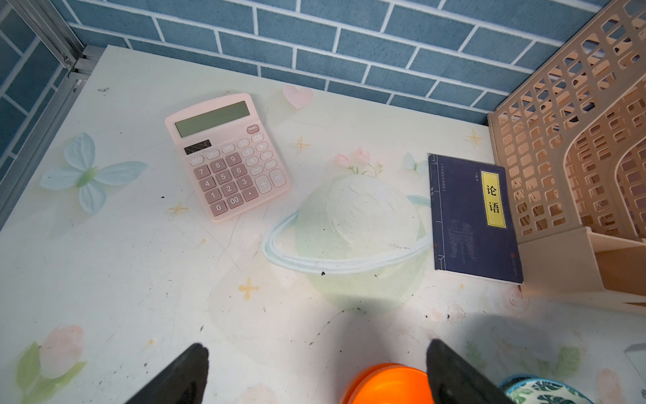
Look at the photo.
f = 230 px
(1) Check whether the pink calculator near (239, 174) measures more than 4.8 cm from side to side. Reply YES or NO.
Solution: YES.
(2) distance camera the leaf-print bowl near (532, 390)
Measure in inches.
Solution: Roughly 9.0 in.
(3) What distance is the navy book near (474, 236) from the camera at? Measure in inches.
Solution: Its depth is about 13.5 in.
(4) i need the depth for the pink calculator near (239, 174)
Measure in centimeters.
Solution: Close to 30.0 cm.
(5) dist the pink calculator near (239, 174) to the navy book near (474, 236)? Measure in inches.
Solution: Close to 14.0 in.
